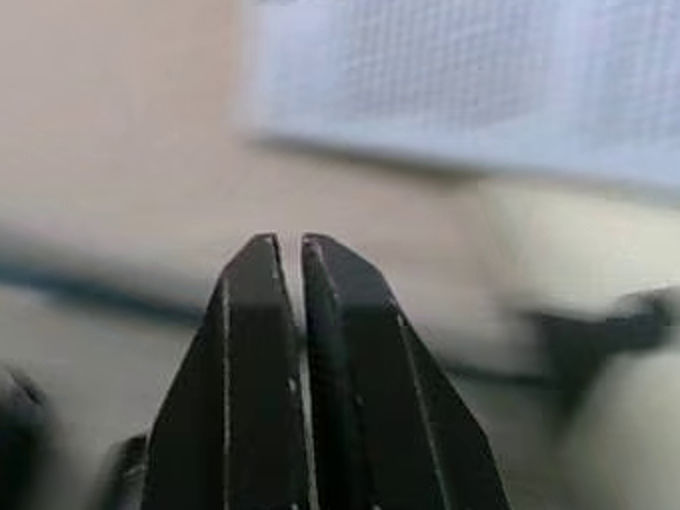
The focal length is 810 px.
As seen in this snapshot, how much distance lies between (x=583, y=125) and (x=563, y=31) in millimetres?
27

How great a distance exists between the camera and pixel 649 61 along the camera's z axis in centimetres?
22.7

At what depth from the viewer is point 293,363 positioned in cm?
8.0

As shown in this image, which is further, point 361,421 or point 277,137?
point 277,137

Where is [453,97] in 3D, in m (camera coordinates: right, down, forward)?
(0.033, -0.047, 0.242)

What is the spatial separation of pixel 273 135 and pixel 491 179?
0.230 ft

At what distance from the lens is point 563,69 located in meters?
0.233

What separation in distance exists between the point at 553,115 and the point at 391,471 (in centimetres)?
18.1

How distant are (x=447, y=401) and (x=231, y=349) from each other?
21 mm

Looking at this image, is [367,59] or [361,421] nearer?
[361,421]

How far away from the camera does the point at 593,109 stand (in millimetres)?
233

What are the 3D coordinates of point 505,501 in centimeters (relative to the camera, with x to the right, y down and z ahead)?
(1.4, 2.1, 7.4)

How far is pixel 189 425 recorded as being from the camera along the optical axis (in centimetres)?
7.4

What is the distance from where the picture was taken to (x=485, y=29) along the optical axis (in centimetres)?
23.6

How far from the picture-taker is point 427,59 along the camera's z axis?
24.1 centimetres

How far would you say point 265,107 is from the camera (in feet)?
0.855

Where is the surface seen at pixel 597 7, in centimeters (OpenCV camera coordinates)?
(7.0, -6.8, 22.7)

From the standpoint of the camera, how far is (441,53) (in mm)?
240

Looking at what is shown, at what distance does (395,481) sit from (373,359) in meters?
0.013
